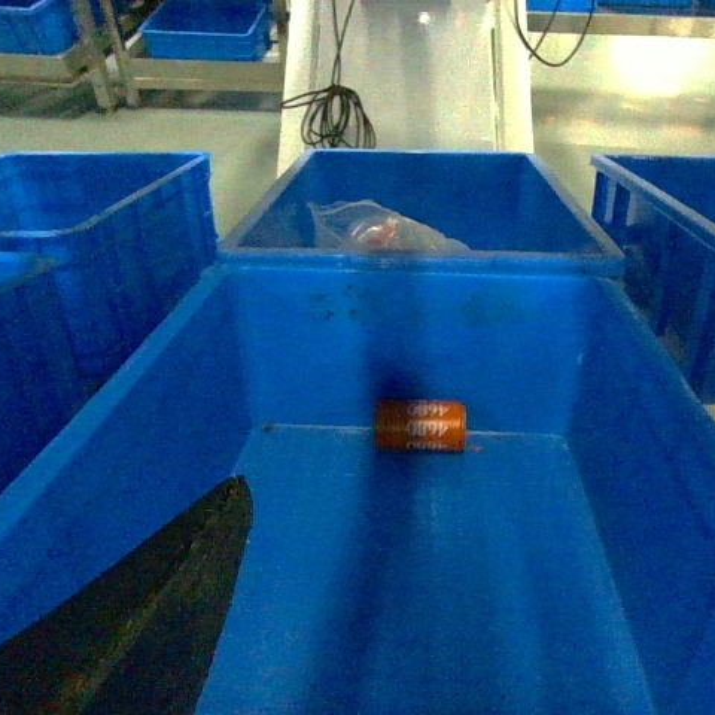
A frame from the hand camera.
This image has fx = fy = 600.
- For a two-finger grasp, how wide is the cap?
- About 4.4 centimeters.
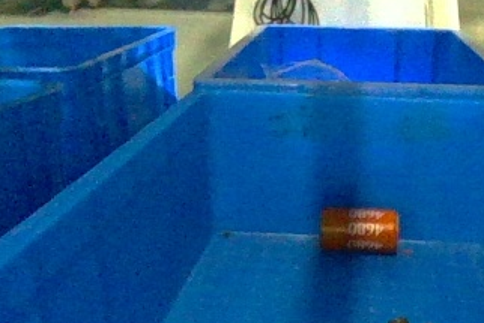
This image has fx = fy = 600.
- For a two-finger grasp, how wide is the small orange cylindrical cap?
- About 4.4 centimeters.
